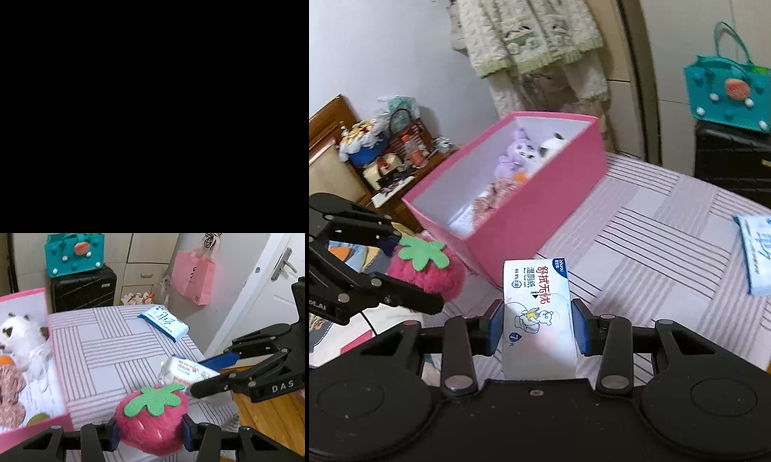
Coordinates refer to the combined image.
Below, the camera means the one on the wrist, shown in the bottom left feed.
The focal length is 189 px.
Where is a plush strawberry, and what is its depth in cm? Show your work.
Position in the image: (150, 417)
Edge pixels: (115, 420), (182, 420)
Apparent size = 182 - 115 = 67 px
True size ~ 4.5 cm
Depth = focal length * true size / apparent size = 189 * 4.5 / 67 = 12.7 cm
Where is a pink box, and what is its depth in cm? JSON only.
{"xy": [8, 437], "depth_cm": 15.2}
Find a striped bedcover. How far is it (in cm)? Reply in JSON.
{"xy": [106, 346], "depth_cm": 39.3}
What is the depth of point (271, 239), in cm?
52.6
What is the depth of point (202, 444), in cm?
7.8
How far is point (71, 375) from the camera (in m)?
0.330
